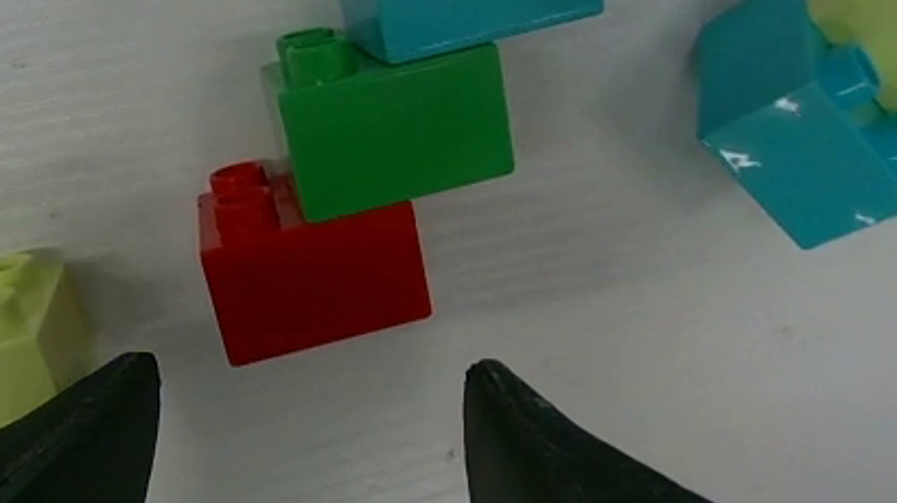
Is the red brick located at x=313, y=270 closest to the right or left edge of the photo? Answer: left
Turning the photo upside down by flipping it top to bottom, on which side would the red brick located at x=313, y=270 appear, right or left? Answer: left
